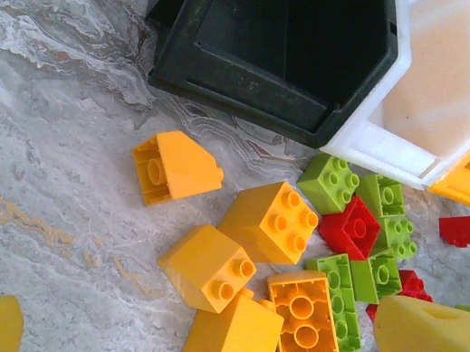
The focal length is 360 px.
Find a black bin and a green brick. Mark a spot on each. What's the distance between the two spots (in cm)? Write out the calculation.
Black bin: at (283, 46), depth: about 26.2 cm
Green brick: at (334, 265), depth: about 24.4 cm
Difference in the image plane: about 16.1 cm
Depth difference = 26.2 - 24.4 = 1.8 cm
Total distance = sqrt(difference in the image plane^2 + depth difference^2) = sqrt(16.1^2 + 1.8^2) = 16.2 cm
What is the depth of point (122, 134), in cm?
18.7
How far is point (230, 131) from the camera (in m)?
0.225
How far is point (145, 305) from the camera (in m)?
0.178
